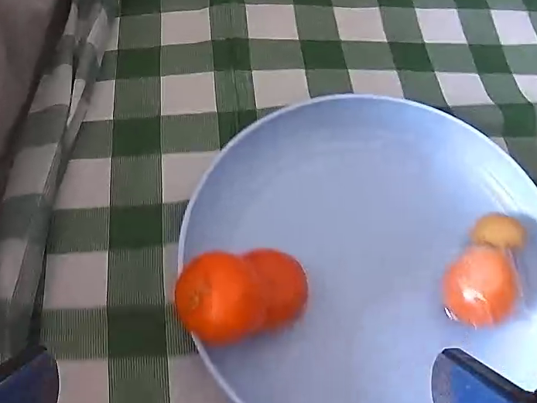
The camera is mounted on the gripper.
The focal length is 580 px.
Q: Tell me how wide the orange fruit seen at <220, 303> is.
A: It's about 3.5 cm across.
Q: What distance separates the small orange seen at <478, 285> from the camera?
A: About 25.2 cm.
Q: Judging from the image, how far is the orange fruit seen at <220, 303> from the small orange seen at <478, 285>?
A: Estimated: 12.2 cm.
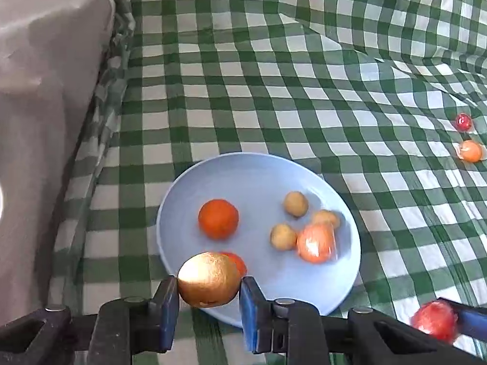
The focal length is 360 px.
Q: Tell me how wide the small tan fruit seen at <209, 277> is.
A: It's about 2.4 cm across.
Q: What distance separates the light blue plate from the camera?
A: About 38.7 cm.
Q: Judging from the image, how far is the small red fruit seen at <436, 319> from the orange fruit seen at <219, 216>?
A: Estimated: 21.3 cm.
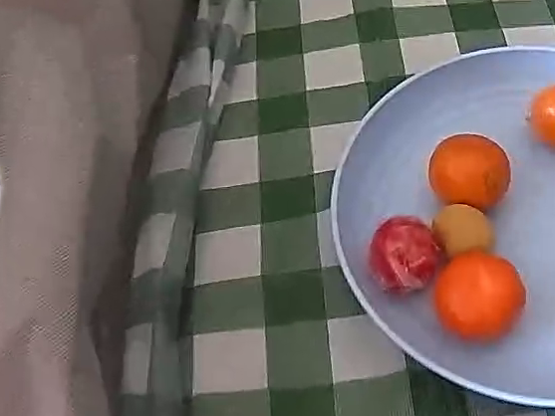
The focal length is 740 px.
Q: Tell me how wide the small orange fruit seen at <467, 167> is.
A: It's about 3.8 cm across.
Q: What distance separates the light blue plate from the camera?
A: About 34.4 cm.
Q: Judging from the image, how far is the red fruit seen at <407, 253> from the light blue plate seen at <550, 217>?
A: Estimated: 7.9 cm.
